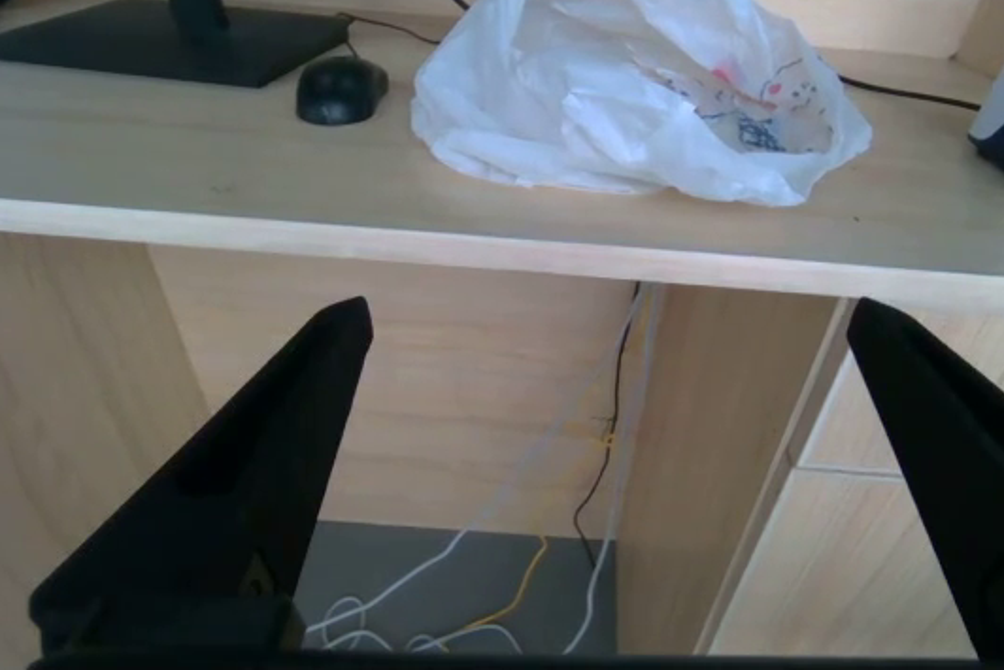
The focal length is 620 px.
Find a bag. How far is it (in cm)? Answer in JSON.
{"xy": [597, 91], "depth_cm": 28.2}
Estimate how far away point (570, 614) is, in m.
1.063
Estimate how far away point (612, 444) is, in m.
1.006
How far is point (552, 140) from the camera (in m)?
0.322
